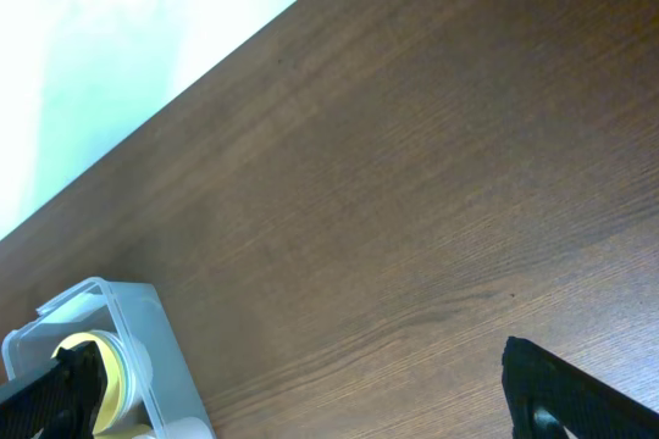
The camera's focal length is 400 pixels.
Operator: how far sideways is the container located at <111, 306> from the tool tip
Robot: left: 206 millimetres
Operator: How much does the wrist need to advance for the fingertips to be even with the container located at <111, 306>?
Robot: approx. 286 millimetres
